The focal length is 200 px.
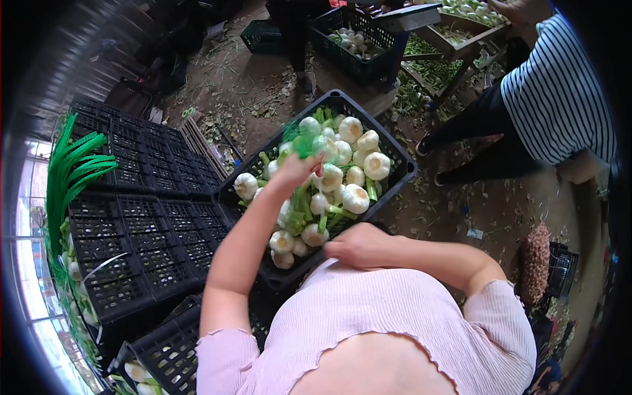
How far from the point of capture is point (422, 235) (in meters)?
1.302

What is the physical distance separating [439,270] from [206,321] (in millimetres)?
357

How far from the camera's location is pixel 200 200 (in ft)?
3.472

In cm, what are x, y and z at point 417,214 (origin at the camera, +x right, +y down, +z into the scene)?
(73.8, 7.2, 130.0)

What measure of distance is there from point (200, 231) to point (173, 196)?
0.741 ft

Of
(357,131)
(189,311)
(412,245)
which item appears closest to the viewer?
(412,245)

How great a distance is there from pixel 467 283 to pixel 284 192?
342 millimetres

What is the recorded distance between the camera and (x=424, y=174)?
1.302 metres

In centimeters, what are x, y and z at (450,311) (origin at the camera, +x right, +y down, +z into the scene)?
(16.9, 13.1, 18.2)

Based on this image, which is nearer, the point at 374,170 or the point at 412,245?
the point at 412,245

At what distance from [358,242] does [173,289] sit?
613 mm

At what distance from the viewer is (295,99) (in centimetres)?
151.0

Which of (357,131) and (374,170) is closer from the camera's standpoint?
(374,170)

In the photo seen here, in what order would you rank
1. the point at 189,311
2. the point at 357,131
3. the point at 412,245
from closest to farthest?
the point at 412,245
the point at 189,311
the point at 357,131

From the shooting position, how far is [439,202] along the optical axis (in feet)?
4.155

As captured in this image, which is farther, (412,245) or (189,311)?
(189,311)

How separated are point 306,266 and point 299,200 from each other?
153mm

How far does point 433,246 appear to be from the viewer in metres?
0.275

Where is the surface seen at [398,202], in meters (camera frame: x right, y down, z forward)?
(0.595, -0.012, 1.327)

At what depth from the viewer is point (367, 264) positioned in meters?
0.298

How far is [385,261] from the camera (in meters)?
0.287

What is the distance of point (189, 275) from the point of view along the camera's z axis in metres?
0.626

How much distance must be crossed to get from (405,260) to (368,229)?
8.1 cm
